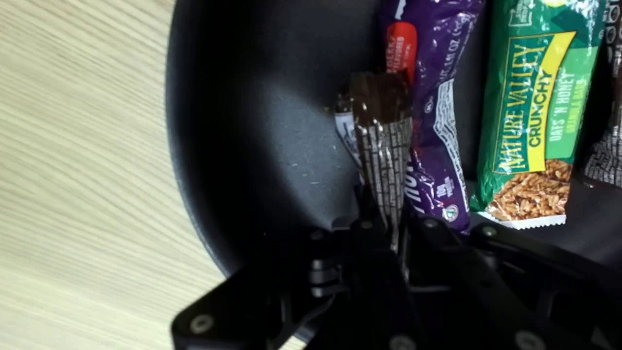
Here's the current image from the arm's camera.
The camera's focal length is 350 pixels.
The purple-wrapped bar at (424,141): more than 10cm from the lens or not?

Yes.

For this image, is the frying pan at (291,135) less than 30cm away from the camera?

Yes.

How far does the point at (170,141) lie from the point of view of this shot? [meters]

It's roughly 0.13m from the lens.

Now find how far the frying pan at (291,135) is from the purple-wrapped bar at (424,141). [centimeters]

It's about 7cm.

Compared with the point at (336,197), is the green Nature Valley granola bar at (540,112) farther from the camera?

No.

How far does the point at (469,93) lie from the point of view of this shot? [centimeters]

That's 19cm.

